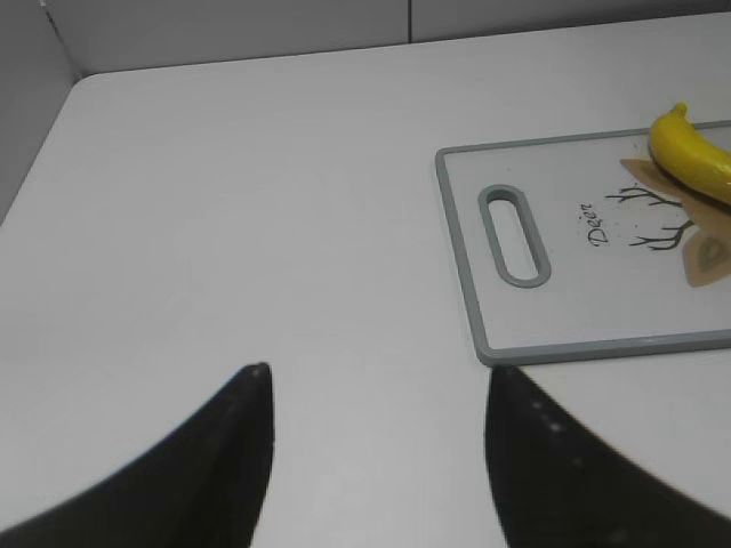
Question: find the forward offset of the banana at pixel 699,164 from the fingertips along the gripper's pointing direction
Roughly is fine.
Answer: The banana at pixel 699,164 is 13 in ahead.

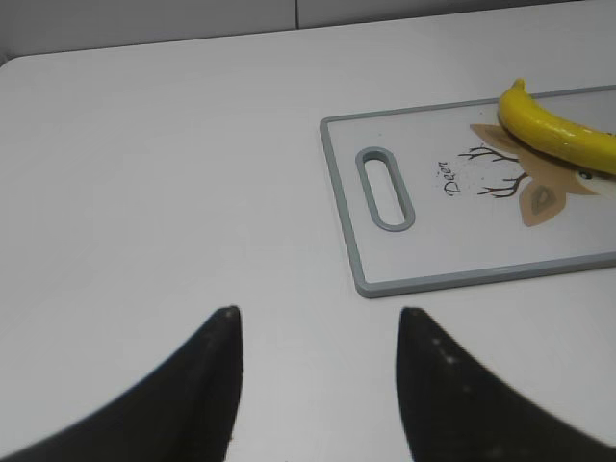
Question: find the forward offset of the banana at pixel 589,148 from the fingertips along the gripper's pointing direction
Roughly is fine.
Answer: The banana at pixel 589,148 is 13 in ahead.

